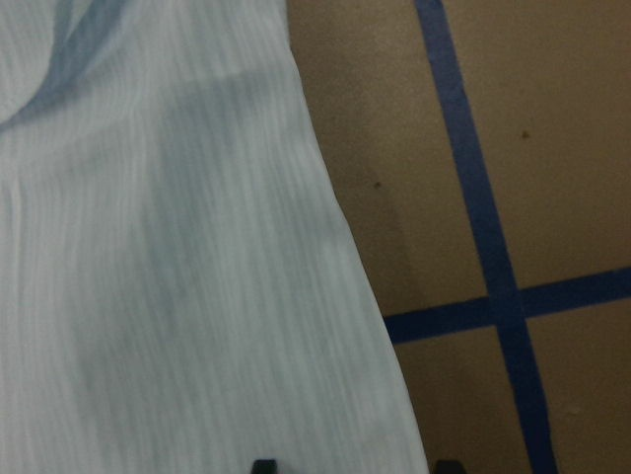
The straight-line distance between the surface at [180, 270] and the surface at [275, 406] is 0.059 meters.
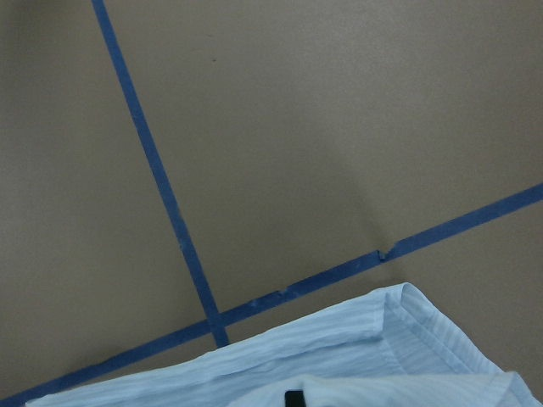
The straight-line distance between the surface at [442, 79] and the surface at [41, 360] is 0.363 meters.
